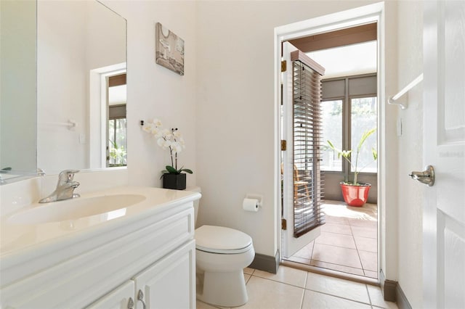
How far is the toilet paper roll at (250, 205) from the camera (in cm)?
185.4
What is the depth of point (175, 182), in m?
1.674
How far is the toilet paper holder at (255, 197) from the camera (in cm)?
190.8
